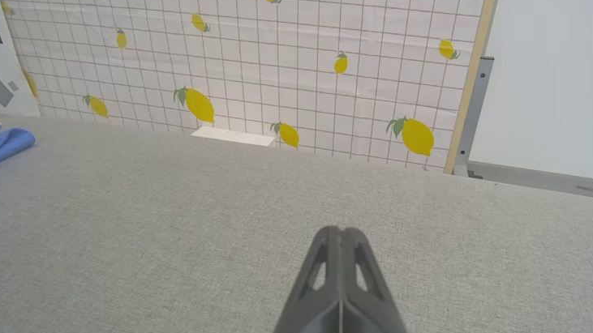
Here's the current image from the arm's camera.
Looking at this photo, what's the depth of pixel (457, 276), in centimeters?

about 31.6 centimetres

In this picture, how far from the camera is pixel (93, 49), in centimeters?

about 114.6 centimetres

Q: distance between pixel (485, 153) and pixel (194, 330), in centimeters?

about 103.2 centimetres

At what distance from the camera does pixel (351, 173) appear, in centimeters?

about 47.3 centimetres

What is the distance between pixel (352, 103) and pixel (351, 173), measured point to point, in centimeters?

about 54.4 centimetres

How far apart, point to point, are pixel (189, 209) and pixel (93, 49), in centimeters?

about 93.8 centimetres

So which is further, pixel (194, 330) or pixel (352, 103)?

pixel (352, 103)

Which one's nearer, pixel (189, 209) or pixel (485, 153)?

pixel (189, 209)

